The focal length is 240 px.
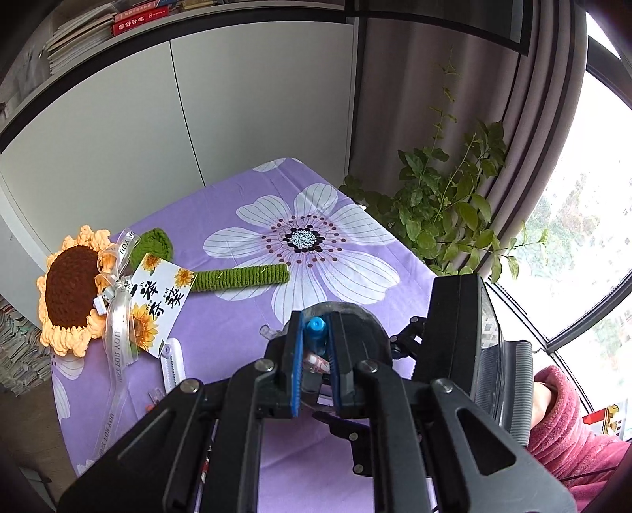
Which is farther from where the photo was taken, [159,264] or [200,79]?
[200,79]

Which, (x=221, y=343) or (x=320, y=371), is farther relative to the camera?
(x=221, y=343)

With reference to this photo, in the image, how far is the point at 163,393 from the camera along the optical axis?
190 millimetres

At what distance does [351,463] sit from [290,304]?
0.599 feet

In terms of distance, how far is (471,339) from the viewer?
88 mm

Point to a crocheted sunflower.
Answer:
(75, 290)

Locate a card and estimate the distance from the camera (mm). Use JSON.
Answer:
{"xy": [158, 300], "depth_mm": 231}

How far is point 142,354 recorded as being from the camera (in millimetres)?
215

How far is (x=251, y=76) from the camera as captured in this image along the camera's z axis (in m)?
0.46

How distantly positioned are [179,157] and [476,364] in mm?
658

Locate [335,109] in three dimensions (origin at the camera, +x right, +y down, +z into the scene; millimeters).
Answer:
(57, -479, 681)

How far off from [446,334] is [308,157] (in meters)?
0.77

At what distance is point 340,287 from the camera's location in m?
0.28

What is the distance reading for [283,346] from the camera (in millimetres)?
89

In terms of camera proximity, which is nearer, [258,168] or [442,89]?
[258,168]

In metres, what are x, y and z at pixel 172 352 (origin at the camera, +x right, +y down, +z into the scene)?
(-0.153, 0.100, 0.209)

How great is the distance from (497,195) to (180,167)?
84.3 centimetres

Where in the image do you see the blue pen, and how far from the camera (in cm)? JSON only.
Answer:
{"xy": [316, 335], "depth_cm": 10.9}

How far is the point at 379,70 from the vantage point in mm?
588

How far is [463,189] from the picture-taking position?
0.52m
